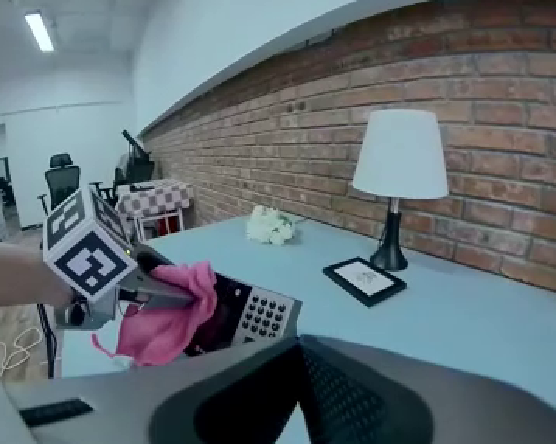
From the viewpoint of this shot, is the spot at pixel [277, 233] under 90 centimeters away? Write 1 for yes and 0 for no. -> 1
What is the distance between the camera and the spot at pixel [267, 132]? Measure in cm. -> 100.6 centimeters
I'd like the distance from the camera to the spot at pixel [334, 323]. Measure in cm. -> 37.1 centimeters
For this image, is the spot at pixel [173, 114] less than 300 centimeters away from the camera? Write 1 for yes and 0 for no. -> 1
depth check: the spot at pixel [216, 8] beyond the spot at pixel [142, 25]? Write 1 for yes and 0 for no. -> 0
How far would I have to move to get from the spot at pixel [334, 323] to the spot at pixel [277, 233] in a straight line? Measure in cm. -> 35.7 centimeters
